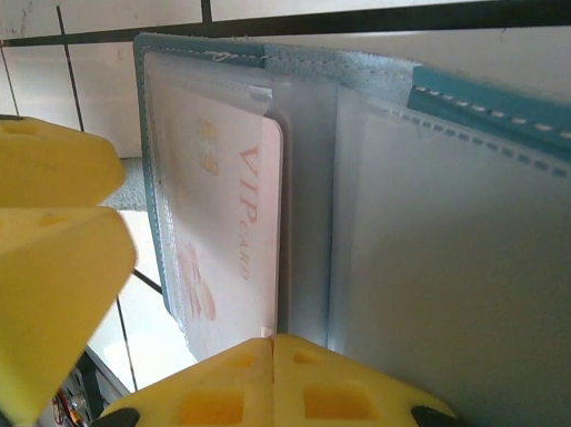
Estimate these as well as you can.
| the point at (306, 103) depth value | 0.076 metres |
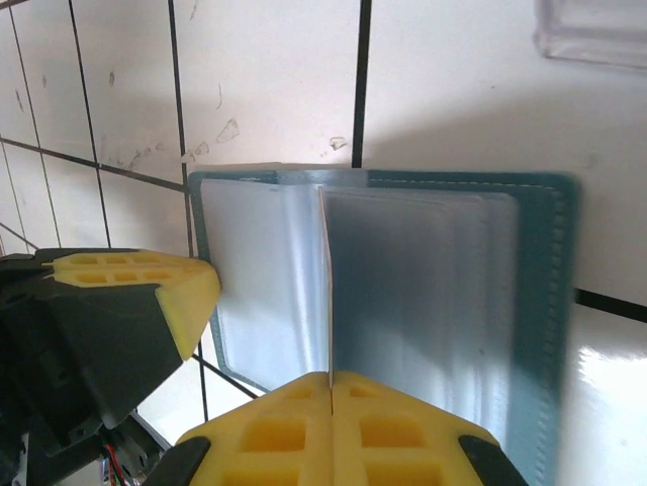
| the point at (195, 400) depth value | 0.249 metres |
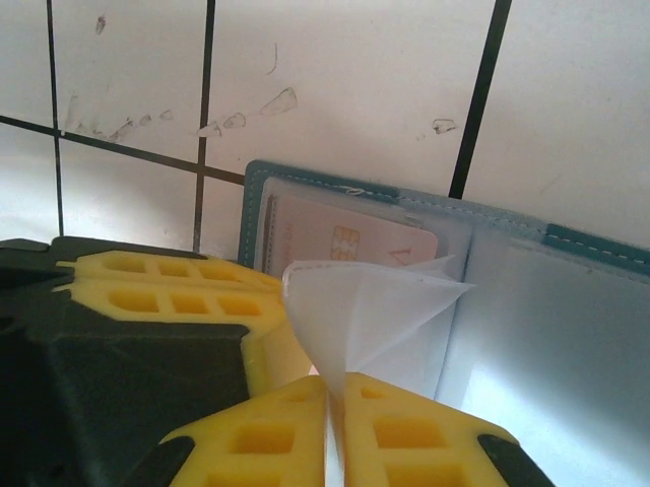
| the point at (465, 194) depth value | 0.117 metres |
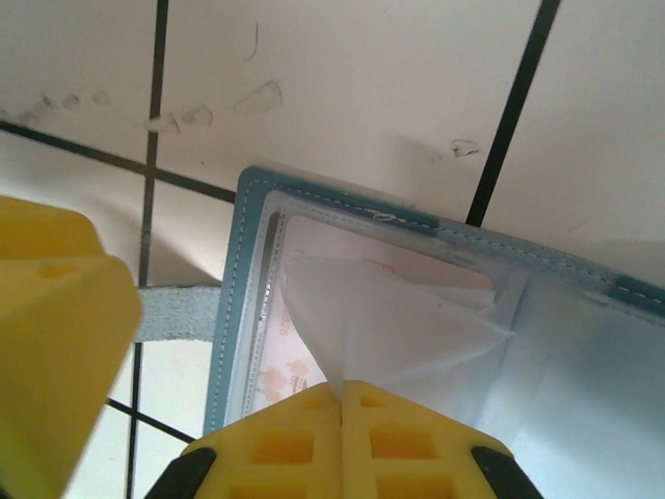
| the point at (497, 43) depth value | 0.093 metres |
